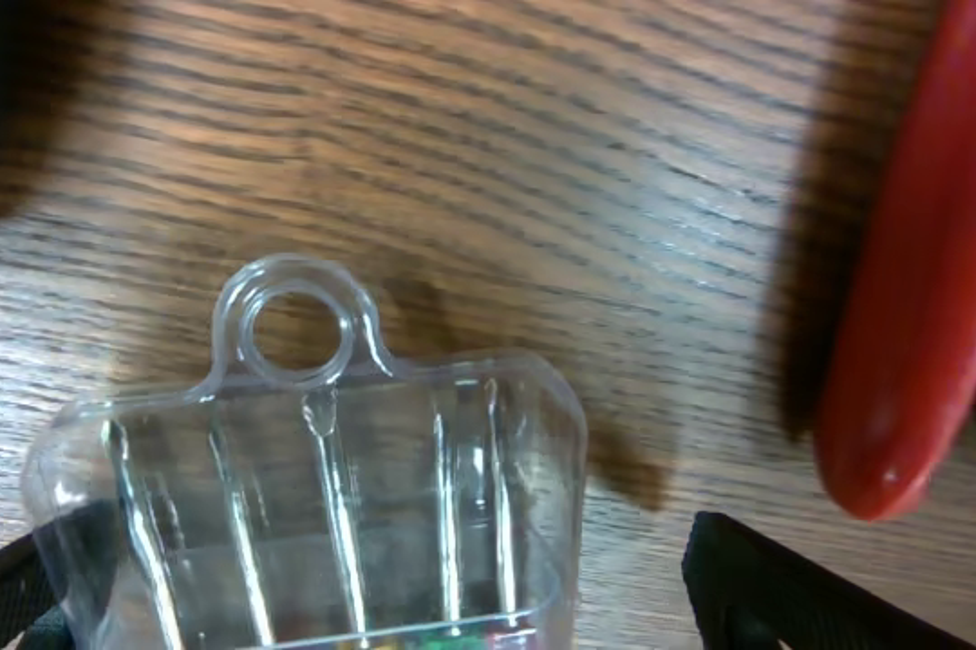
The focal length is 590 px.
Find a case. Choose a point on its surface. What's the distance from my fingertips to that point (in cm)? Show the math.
Where the fingertips would meet: pixel (401, 538), depth ≈ 9.5 cm
Case: pixel (319, 470), depth ≈ 9.0 cm
Forward = object depth − fingertip depth = 9.0 − 9.5 = -0.5 cm
Right of the fingertips ≈ -1.3 cm
Down from the fingertips ≈ -1.2 cm
Straight-line distance = √(forward² + right² + down²) = √((-0.5)² + (-1.3)² + (-1.2)²) = 1.8 cm
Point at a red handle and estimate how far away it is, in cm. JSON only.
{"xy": [915, 271], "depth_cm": 7.6}
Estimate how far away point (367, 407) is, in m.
0.089
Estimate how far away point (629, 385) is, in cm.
9.4
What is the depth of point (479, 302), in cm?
8.7
